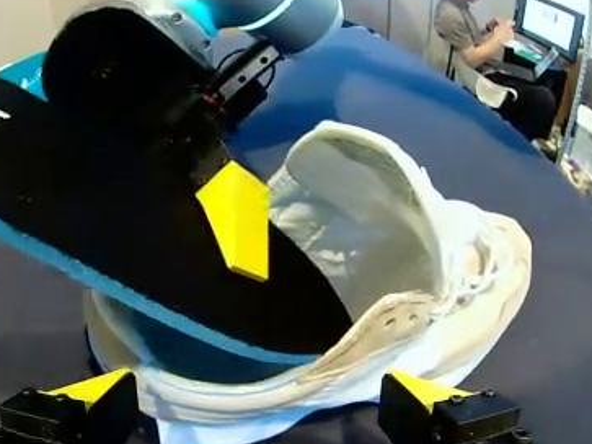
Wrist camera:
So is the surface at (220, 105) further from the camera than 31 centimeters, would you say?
no
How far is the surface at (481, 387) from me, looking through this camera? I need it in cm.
19.0 centimeters
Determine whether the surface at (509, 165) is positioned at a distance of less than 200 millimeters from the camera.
no
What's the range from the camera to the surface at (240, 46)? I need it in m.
0.752 meters
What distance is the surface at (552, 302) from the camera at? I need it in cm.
23.4 centimeters
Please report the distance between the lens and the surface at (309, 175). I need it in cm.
15.1 centimeters
